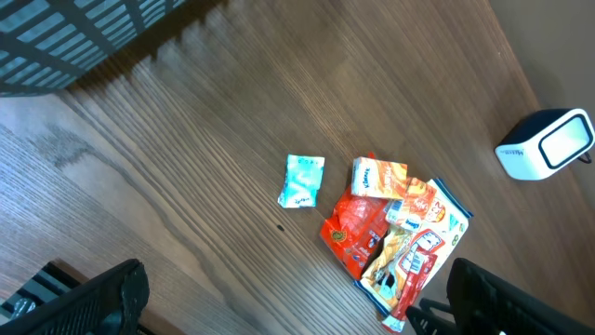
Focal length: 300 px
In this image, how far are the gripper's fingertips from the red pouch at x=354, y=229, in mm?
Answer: 352 mm
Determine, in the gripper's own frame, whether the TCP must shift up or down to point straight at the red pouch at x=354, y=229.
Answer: down
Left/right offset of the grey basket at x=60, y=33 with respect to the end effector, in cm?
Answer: 16.1 cm to the left
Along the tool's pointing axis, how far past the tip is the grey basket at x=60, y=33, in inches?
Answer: 6.0 in
